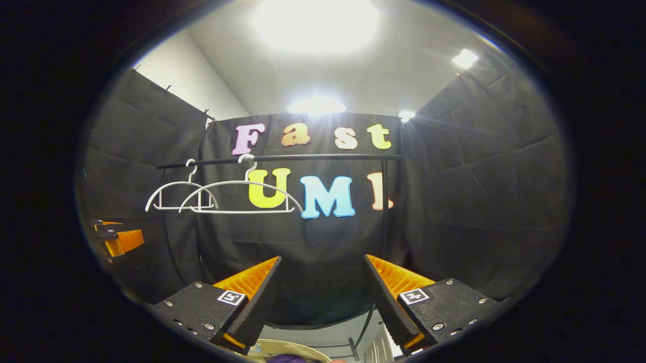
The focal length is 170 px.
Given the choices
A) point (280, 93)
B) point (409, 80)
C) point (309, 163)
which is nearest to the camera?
point (309, 163)

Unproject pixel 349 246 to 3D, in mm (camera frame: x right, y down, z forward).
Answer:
(158, 434, 930)

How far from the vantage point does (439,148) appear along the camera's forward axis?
736 millimetres

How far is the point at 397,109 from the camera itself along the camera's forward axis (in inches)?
97.39

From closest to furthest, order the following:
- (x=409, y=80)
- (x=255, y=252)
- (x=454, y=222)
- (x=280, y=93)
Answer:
(x=454, y=222), (x=255, y=252), (x=409, y=80), (x=280, y=93)

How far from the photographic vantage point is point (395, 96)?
2110 mm

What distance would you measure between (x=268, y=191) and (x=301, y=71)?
1923 mm

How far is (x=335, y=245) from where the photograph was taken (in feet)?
3.044

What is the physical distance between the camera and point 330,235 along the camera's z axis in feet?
3.103

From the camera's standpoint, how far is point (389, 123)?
1.269 metres

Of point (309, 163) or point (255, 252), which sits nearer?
point (255, 252)

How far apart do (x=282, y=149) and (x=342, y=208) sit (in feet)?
2.127

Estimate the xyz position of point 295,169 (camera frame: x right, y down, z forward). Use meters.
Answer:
(-0.198, -0.127, 1.107)

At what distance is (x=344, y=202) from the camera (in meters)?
1.024

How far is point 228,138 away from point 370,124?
122.8 cm

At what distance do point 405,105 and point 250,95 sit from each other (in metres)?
2.711

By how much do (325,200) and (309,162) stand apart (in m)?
0.330

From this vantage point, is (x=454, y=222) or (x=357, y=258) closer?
(x=454, y=222)

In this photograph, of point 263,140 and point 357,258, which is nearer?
point 357,258

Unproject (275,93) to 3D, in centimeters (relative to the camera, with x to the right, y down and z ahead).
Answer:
(-79.4, -169.8, 215.2)

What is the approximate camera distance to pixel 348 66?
156.5 cm

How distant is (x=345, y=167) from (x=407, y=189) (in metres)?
0.475

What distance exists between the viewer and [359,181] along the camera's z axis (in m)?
1.079
